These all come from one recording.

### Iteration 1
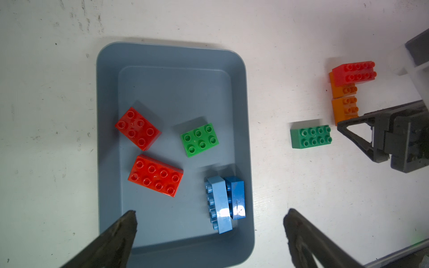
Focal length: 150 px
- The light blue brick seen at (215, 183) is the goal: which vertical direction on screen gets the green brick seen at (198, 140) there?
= down
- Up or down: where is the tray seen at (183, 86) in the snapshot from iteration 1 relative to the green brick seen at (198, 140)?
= up

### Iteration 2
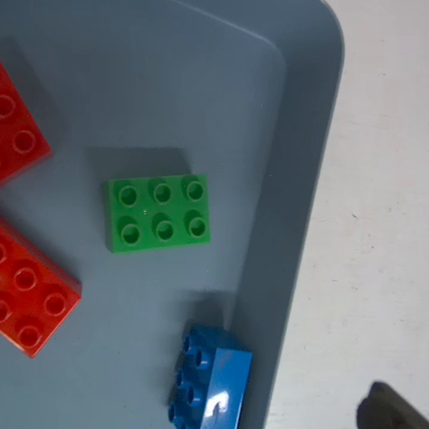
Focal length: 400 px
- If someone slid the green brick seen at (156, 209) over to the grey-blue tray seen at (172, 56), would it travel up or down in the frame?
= up
